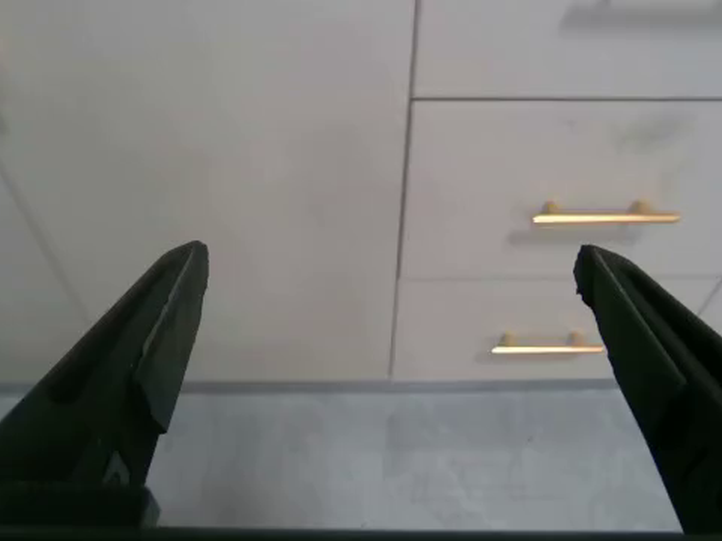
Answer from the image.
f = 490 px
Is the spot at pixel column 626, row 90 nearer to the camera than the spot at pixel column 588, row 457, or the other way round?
spot at pixel column 626, row 90
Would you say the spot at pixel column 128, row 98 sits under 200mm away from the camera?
no
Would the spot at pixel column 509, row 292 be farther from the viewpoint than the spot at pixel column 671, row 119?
yes
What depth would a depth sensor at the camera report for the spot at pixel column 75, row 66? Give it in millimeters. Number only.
424
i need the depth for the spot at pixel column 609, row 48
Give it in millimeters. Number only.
436
